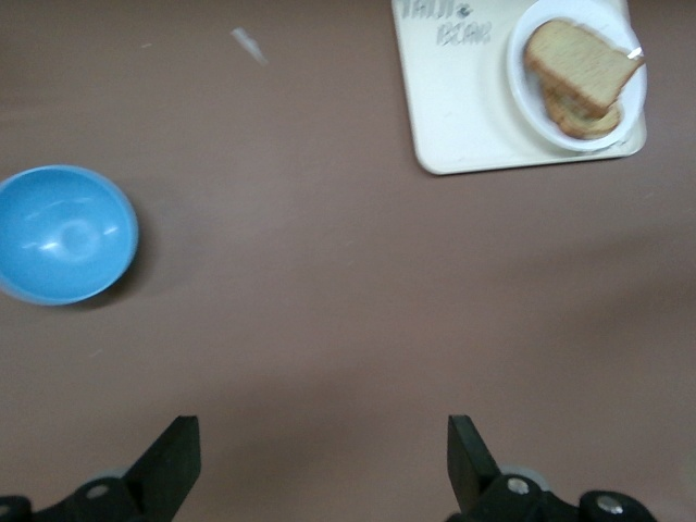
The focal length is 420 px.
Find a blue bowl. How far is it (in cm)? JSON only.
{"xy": [69, 223], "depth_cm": 44.3}
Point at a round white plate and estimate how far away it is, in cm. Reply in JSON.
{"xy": [523, 81], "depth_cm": 58.8}
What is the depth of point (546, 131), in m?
0.58
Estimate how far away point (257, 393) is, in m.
0.49
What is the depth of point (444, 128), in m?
0.57
